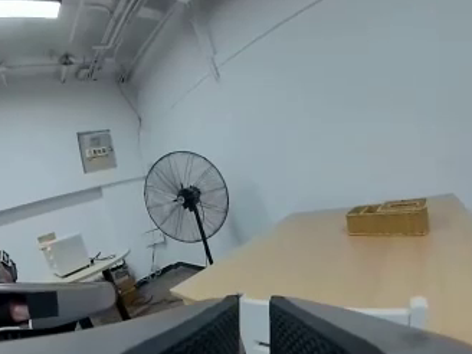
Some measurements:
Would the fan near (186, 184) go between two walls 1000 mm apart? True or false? true
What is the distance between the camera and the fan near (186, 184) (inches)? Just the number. 77.9
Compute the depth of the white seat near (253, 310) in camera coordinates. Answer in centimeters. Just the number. 45.4
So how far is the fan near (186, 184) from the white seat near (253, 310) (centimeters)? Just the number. 167.7
